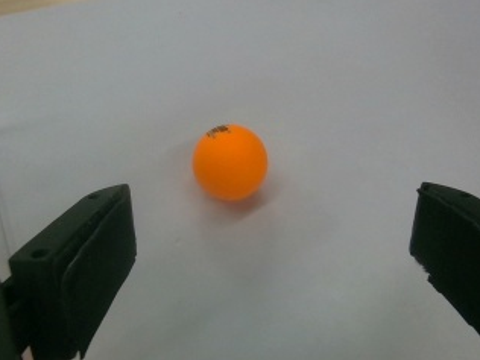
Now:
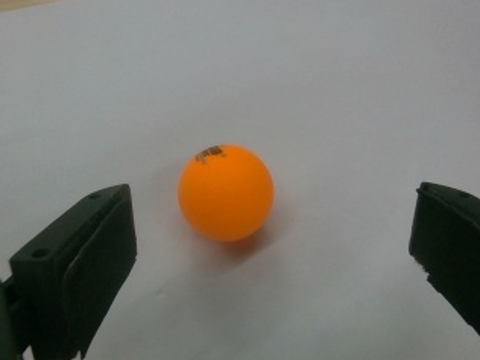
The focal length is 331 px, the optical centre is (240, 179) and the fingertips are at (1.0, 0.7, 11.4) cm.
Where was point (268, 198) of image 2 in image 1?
[263, 168]
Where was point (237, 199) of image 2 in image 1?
[240, 166]
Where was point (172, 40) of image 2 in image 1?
[178, 37]
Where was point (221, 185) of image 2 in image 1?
[227, 155]
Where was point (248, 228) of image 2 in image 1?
[246, 191]
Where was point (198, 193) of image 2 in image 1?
[208, 163]
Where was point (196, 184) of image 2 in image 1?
[207, 155]
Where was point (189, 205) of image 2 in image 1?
[200, 172]
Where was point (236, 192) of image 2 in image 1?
[239, 160]
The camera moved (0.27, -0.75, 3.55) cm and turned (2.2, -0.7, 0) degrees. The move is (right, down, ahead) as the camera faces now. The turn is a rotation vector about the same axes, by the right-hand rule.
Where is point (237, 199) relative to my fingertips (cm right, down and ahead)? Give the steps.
Same point in image 1: (240, 166)
Lens distortion: small
Corrected for the turn = (240, 166) rotated by (-2.2, 0.7, 0) degrees = (244, 179)
Parallax in y = 179 - 199 = -20 px
Pixels from centre = 179 - 179 = 0 px
Depth = (focal length · move down - pixels from centre · move ahead) / parallax = (331 · (-0.75) - 0 · 3.55) / (-20) = (-248.25 - 0) / (-20) = -248.25 / (-20) = 12.4 cm
Right of the camera = (x - centre x) · depth / focal length = (237 - 240) · 12.4 / 331 = -0.1 cm
Down from the camera = (y - centre y) · depth / focal length = (199 - 179) · 12.4 / 331 = 0.7 cm
From the fingertips = (right, down, depth) - fingertips = (-0.1, 0.7, 12.4) - (1.0, 0.7, 11.4) = (-1.1, 0.0, 1.0) cm
Is that point where the fingertips would close? maybe
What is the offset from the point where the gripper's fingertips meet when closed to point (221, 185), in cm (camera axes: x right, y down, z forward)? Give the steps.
Same point in image 1: (227, 155)
Lens distortion: small
Corrected for the turn = (227, 155) rotated by (-2.2, 0.7, 0) degrees = (231, 168)
Parallax in y = 168 - 185 = -17 px
Pixels from centre = 168 - 179 = -11 px
Depth = (focal length · move down - pixels from centre · move ahead) / parallax = (331 · (-0.75) - (-11) · 3.55) / (-17) = (-248.25 - (-39.05)) / (-17) = -209.2 / (-17) = 12.3 cm
Right of the camera = (x - centre x) · depth / focal length = (221 - 240) · 12.3 / 331 = -0.7 cm
Down from the camera = (y - centre y) · depth / focal length = (185 - 179) · 12.3 / 331 = 0.2 cm
From the fingertips = (right, down, depth) - fingertips = (-0.7, 0.2, 12.3) - (1.0, 0.7, 11.4) = (-1.7, -0.5, 0.9) cm
Is that point where the fingertips would close? maybe
